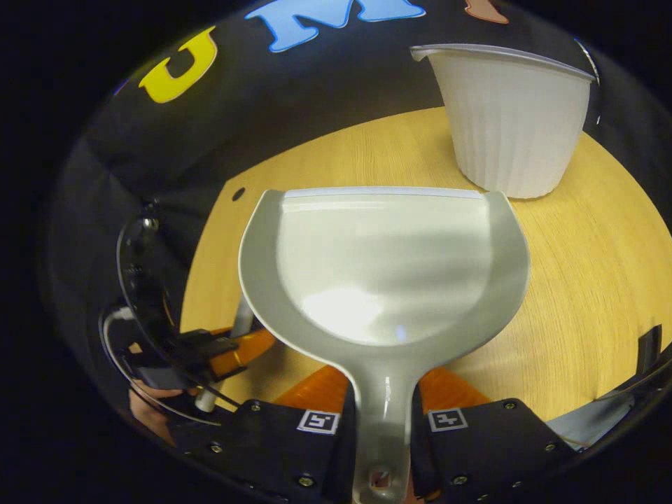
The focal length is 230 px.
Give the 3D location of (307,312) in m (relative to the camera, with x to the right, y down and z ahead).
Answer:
(-0.023, 0.052, 0.165)

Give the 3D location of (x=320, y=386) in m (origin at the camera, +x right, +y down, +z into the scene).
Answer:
(-0.012, 0.078, 0.098)

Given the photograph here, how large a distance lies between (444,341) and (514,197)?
25.6 cm

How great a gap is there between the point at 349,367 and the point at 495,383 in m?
0.175

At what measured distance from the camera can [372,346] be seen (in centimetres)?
14.4

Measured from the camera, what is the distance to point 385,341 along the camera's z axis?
14.4 cm

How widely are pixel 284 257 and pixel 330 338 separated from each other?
8.2 cm

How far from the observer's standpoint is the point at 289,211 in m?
0.197

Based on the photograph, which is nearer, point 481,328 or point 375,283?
point 481,328

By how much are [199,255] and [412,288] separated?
23.48 inches

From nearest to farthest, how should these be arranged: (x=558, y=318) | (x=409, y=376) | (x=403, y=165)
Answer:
(x=409, y=376), (x=558, y=318), (x=403, y=165)

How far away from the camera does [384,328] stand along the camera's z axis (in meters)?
0.148

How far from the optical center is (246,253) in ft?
0.519

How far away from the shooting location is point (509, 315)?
0.097 meters

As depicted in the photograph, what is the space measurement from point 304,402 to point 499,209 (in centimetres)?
19.9

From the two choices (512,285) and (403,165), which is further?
(403,165)

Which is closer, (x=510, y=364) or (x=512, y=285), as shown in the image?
(x=512, y=285)

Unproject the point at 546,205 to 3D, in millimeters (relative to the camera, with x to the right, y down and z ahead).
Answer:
(288, -80, 203)

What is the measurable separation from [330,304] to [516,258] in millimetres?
141

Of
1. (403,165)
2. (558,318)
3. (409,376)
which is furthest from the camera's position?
(403,165)

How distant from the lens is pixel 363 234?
176 millimetres

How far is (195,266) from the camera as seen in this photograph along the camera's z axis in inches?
20.98

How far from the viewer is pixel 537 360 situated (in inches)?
5.37
